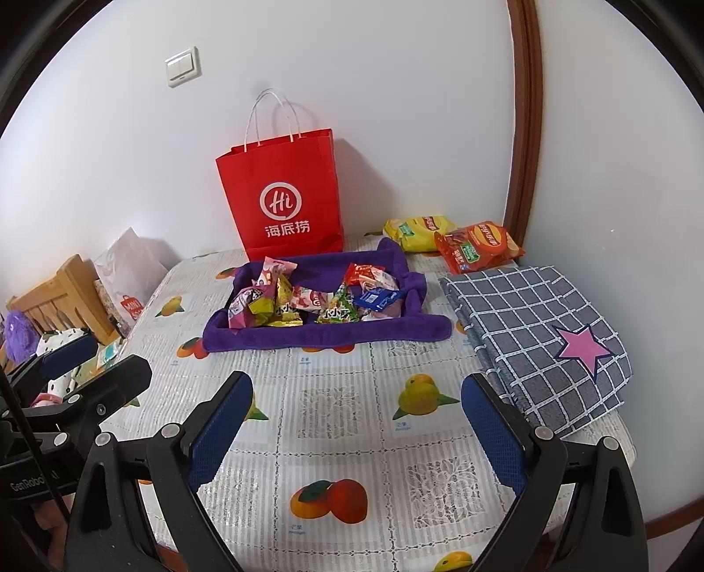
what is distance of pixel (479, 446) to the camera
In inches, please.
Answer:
10 inches
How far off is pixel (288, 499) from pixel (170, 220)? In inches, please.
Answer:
29 inches
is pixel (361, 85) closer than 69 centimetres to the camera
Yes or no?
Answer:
yes
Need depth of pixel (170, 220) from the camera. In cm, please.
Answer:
61 centimetres
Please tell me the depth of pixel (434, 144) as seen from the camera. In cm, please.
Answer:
55 centimetres
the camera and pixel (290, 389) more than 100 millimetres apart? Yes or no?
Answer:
yes
